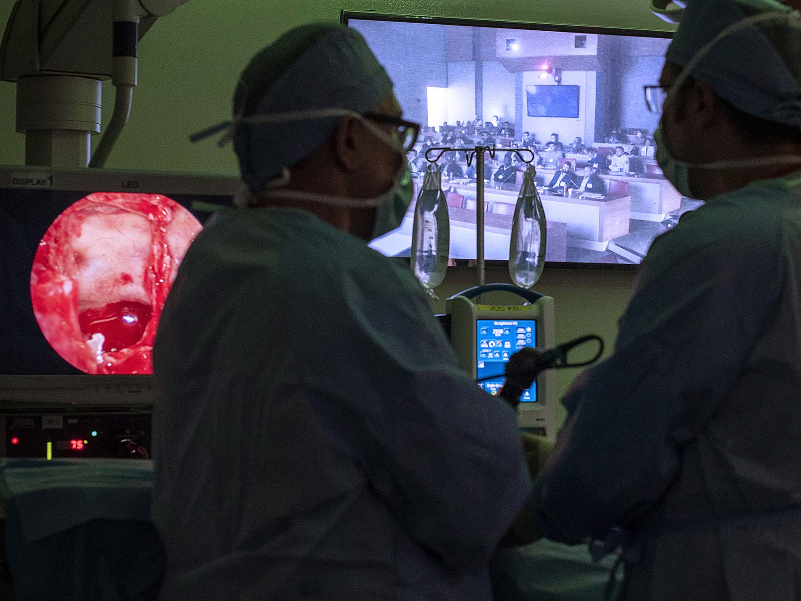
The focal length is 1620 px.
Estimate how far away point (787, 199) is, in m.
2.381
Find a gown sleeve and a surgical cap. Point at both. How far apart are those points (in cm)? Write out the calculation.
Gown sleeve: pixel (662, 370), depth ≈ 232.3 cm
Surgical cap: pixel (302, 88), depth ≈ 231.3 cm
Difference across the image ≈ 65.5 cm
Depth difference = 232.3 − 231.3 = 1.0 cm
Distance = √(difference across the image² + depth difference²) = √(65.5² + 1.0²) = 65.5 cm
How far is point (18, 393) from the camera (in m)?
2.912
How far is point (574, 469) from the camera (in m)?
2.380
